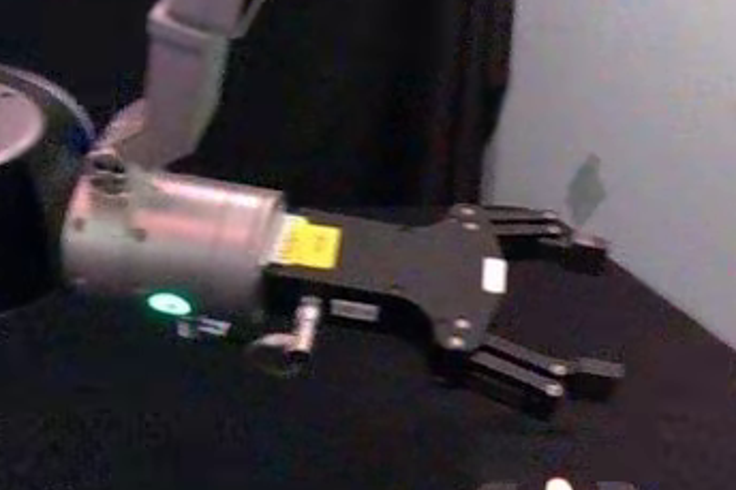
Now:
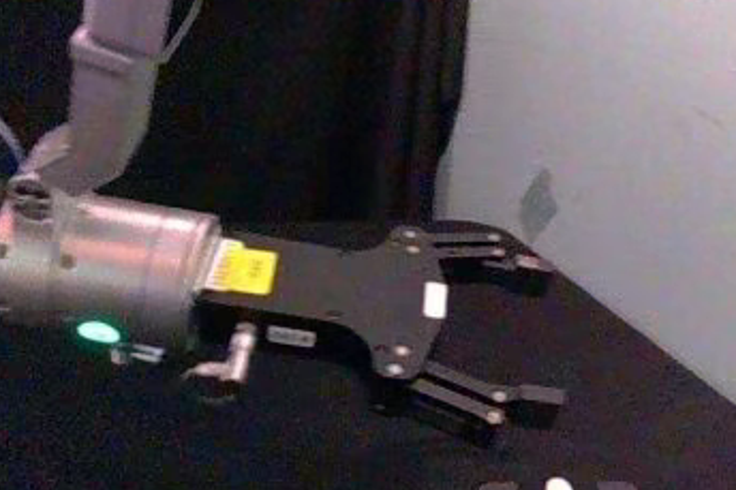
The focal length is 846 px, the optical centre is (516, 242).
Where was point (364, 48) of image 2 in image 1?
[414, 35]
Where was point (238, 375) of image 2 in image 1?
[304, 346]
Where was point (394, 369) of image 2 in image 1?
[455, 341]
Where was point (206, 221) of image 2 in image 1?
[272, 197]
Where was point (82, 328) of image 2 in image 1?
[153, 300]
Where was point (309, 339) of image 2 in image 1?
[372, 312]
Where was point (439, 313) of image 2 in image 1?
[498, 288]
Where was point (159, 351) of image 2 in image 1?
[224, 325]
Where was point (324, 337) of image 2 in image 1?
[386, 310]
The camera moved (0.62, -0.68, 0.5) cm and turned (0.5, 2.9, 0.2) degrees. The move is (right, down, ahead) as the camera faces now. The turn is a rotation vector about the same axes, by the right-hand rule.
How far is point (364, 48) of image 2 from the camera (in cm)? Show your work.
Same point in image 1: (414, 35)
Lens distortion: small
With the camera's turn undone = (414, 35) rotated by (-0.5, -2.9, -0.2) degrees = (370, 42)
Parallax in x = 370 - 364 = 6 px, too small to triangulate
Depth ≈ 94.9 cm
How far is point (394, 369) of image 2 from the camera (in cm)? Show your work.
Same point in image 1: (455, 341)
Lens distortion: small
With the camera's turn undone = (455, 341) rotated by (-0.5, -2.9, -0.2) degrees = (412, 349)
Parallax in y = 349 - 369 = -20 px
Pixels from centre = 349 - 242 = 107 px
Depth = (focal length × move down - pixels from centre × move ahead) / parallax = (846 × (-0.68) - 107 × 0.5) / (-20) = (-575.28 - 53.5) / (-20) = -628.78 / (-20) = 31.4 cm
